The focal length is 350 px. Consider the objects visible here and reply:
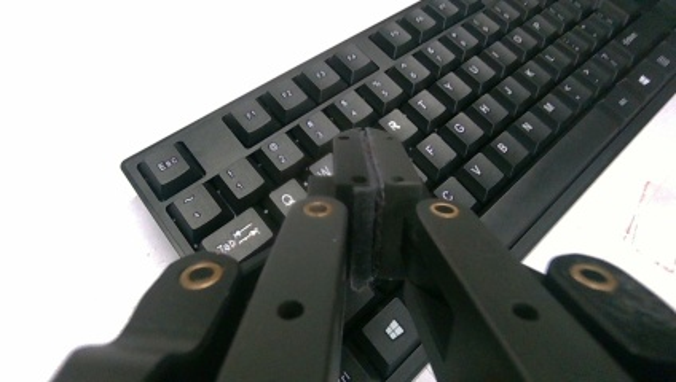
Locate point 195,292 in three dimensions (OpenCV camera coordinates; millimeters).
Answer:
(-25, 18, 60)

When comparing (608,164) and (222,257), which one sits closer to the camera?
(222,257)

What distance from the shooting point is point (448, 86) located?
0.160m

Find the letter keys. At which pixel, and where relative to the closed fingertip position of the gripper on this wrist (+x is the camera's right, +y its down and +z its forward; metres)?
(480, 104), offset (0.061, -0.035, 0.051)

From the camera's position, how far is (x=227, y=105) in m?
0.146

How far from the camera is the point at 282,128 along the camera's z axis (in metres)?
0.147

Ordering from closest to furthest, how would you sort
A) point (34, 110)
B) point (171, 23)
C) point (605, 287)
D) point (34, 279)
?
point (605, 287) → point (34, 279) → point (34, 110) → point (171, 23)

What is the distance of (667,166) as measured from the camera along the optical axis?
0.181 m

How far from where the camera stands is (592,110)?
16.7 centimetres

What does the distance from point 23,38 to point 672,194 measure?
1.097 ft

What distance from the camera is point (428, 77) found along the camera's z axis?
163 millimetres

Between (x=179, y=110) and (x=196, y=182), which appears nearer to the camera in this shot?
(x=196, y=182)

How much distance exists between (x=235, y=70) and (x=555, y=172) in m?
0.160

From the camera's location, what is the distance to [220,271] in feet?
0.213

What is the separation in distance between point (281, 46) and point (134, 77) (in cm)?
7.5

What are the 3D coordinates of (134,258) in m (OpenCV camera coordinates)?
(-0.078, 0.026, 0.132)

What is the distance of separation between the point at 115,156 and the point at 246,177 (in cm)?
6.6

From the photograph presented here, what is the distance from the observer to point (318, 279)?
60 millimetres
